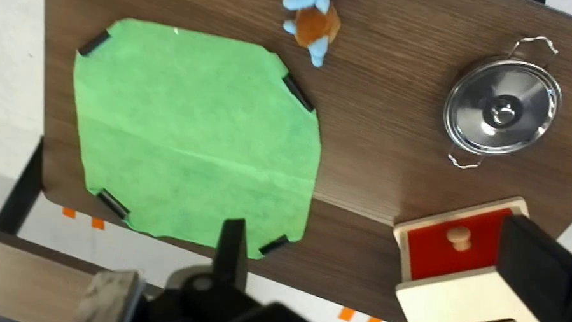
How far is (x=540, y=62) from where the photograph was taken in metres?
0.441

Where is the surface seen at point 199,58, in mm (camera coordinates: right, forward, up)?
(-93, 508, 109)

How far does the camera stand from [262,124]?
1.748 feet

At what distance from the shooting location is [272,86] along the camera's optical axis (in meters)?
0.506

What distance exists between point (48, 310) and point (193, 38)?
0.573 m

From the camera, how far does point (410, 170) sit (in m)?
0.529

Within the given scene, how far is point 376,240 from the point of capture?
0.593 meters

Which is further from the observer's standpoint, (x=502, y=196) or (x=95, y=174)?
(x=95, y=174)

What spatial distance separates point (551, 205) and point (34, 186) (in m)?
0.690

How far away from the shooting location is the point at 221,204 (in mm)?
608

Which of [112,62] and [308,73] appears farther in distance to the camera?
[112,62]

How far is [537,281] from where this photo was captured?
0.139 meters

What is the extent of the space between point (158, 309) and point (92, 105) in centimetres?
51.1

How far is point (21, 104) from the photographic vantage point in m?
1.485

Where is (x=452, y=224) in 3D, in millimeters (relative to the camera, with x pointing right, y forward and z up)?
(195, 538, -74)

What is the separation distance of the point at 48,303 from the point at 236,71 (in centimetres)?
54.9

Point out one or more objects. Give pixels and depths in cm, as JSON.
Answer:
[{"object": "lid", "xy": [502, 106], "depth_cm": 44.4}]

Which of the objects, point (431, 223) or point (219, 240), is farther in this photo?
point (431, 223)
